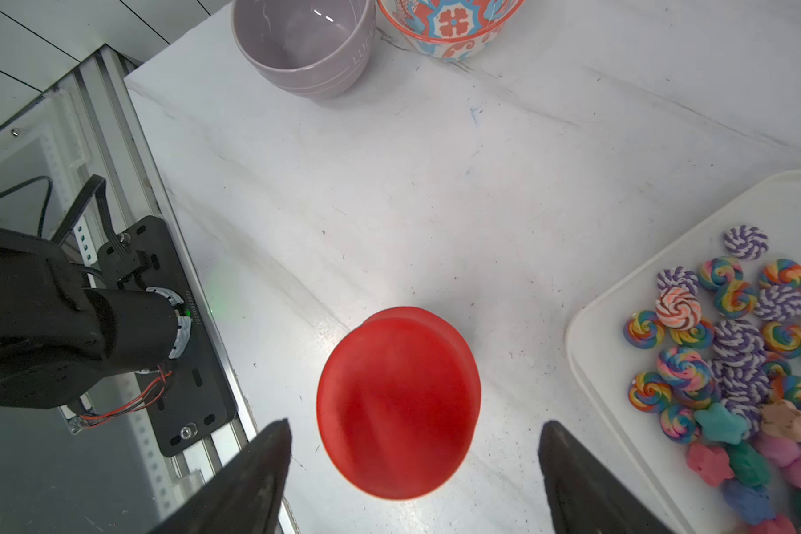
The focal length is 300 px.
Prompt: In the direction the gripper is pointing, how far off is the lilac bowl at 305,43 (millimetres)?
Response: around 264 millimetres

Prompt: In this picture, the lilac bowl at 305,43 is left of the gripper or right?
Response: left

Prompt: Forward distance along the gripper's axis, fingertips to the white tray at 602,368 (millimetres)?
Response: around 106 millimetres

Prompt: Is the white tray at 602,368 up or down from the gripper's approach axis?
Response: down

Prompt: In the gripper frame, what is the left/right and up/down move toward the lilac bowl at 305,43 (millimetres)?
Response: 101 millimetres to the left, 136 millimetres up

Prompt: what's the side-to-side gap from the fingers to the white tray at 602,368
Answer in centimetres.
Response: 13.9 centimetres to the right

